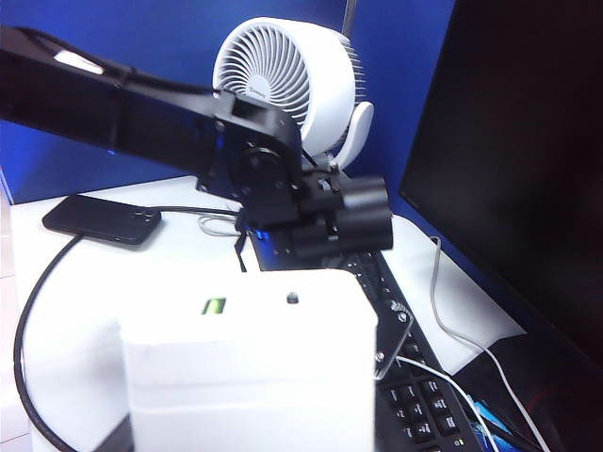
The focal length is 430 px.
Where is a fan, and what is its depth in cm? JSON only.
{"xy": [298, 66], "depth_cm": 56.7}
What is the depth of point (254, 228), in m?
0.332
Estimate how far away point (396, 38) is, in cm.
68.8
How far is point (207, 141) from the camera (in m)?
0.289
